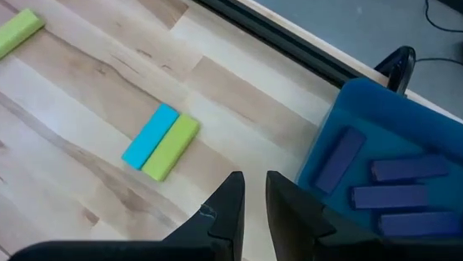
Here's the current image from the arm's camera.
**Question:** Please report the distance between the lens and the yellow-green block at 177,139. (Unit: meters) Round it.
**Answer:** 0.29m

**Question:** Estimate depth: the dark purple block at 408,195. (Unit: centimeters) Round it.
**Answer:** 27cm

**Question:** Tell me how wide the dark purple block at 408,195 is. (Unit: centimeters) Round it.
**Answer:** 2cm

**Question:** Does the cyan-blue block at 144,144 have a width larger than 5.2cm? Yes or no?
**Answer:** No

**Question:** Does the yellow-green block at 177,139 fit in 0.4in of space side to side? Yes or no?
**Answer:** No

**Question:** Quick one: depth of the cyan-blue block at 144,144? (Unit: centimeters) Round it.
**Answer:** 29cm

